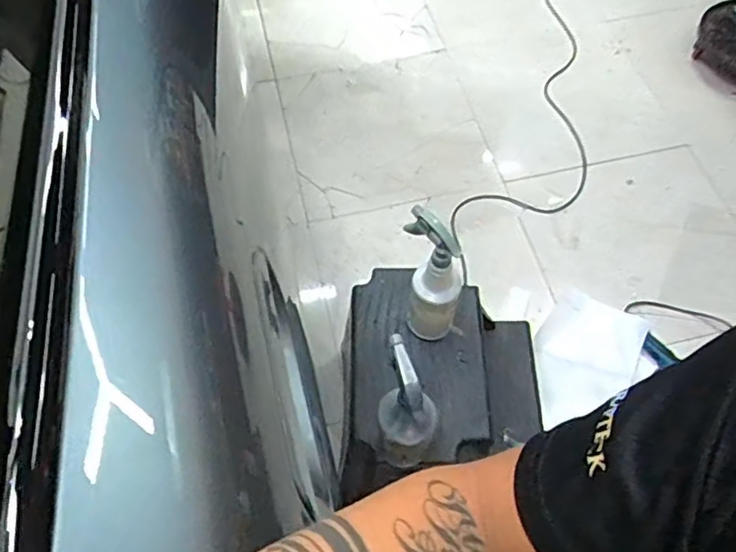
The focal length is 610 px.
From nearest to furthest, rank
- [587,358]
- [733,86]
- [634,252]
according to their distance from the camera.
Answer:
[587,358], [634,252], [733,86]

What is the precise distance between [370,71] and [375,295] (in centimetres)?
133.8

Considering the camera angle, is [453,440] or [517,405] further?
[517,405]

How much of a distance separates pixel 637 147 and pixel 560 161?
0.966 ft

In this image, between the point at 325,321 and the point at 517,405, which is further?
the point at 325,321

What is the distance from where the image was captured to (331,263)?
1802mm

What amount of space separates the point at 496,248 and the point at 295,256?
592 mm

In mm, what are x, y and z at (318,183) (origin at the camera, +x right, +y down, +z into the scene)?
(-166, -312, 2036)

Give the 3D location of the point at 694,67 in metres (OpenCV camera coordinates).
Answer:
(1.138, -0.725, 2.110)

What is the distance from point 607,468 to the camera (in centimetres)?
25.8

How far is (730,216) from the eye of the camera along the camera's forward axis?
1.87m

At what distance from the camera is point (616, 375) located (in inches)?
63.20

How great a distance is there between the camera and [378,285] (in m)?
1.24

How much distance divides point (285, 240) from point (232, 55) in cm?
73.9

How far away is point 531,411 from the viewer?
1370 mm

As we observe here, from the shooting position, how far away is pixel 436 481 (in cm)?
32.1

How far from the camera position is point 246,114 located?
6.225 feet

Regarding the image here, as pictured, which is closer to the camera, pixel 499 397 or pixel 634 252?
pixel 499 397

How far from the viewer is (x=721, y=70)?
2.07 meters

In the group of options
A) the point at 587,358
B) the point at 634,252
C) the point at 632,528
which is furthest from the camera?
the point at 634,252

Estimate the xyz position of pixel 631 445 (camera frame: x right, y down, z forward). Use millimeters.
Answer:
(111, 71, 255)

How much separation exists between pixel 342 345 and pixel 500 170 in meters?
0.85

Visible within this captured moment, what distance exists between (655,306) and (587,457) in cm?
160.8
